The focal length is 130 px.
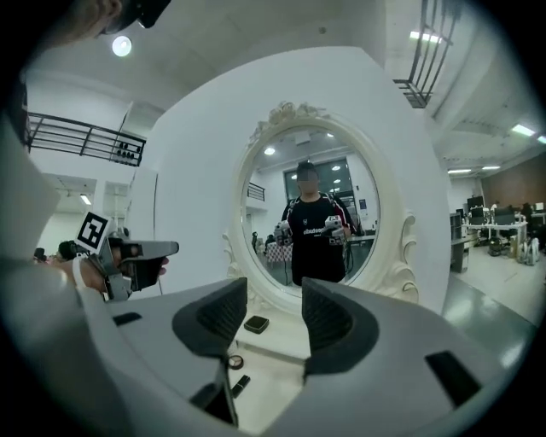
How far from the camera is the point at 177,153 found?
0.891 meters

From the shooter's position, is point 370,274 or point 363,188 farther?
point 363,188

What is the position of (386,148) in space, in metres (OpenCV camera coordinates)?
(0.302, -0.182, 0.253)

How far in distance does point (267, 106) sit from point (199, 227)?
0.681m

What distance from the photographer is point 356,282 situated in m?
0.291

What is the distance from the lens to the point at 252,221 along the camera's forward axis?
492mm

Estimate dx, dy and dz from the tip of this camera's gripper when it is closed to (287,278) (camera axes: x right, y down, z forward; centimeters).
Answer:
(6.0, 16.1, 31.4)

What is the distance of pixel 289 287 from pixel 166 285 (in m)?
1.268

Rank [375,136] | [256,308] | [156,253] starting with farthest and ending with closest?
[256,308] → [375,136] → [156,253]

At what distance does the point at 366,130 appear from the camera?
27.3 centimetres

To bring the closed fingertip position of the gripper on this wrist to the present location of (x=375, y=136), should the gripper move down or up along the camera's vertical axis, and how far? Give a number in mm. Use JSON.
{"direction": "up", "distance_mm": 278}

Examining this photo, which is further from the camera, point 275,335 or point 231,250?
point 231,250

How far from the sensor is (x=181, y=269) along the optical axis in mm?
769

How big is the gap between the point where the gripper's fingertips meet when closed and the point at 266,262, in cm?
36.9

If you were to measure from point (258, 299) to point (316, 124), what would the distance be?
63.2 centimetres

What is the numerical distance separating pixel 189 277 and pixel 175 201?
1.844 ft

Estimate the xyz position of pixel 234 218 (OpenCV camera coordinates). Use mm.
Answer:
(-146, 7, 477)

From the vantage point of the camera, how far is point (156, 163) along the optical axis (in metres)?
1.223

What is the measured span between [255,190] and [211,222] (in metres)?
0.285

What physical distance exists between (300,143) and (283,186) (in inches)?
6.38

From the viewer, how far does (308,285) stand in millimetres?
95

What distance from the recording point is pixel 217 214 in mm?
571

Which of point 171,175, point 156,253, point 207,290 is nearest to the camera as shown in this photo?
point 207,290

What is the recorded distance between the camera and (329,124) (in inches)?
12.66

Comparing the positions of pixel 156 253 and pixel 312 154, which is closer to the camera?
pixel 156 253

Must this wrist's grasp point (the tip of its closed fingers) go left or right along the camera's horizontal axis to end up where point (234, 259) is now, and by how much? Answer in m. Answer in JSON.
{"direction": "left", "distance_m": 0.142}

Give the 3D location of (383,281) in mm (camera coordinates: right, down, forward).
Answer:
(276, 160, 243)
